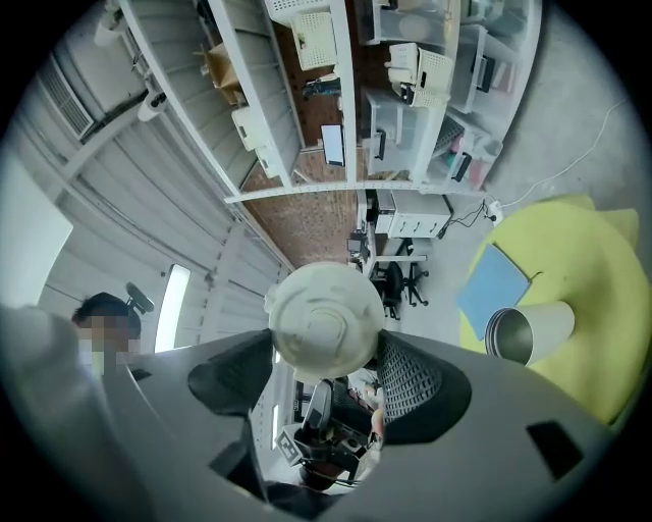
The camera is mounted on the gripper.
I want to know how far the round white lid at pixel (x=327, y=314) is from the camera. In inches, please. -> 3.5 inches.
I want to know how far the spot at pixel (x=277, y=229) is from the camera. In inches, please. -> 103.7 inches.
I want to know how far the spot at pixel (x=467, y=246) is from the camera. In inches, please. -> 42.0 inches.
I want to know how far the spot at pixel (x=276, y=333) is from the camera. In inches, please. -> 3.5 inches.
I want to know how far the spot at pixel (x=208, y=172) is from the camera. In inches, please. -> 56.0 inches.
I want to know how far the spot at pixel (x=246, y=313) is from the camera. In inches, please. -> 104.9 inches.
